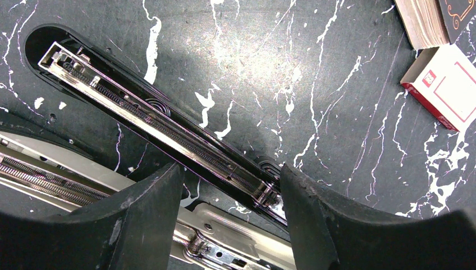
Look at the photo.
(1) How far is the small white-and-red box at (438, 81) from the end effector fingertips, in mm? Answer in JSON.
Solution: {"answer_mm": 161}
